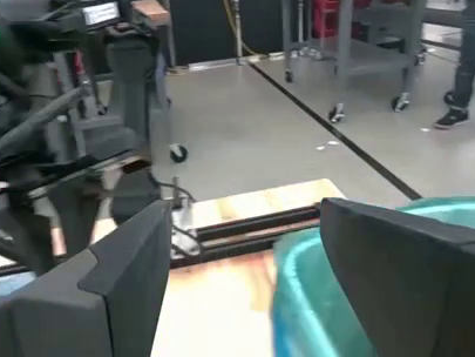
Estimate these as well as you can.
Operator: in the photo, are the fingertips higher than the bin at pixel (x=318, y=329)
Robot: yes
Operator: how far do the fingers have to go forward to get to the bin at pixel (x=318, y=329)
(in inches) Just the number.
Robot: 2.3
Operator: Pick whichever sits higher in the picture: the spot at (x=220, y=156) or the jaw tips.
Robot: the spot at (x=220, y=156)
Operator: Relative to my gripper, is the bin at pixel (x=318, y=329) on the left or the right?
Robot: right
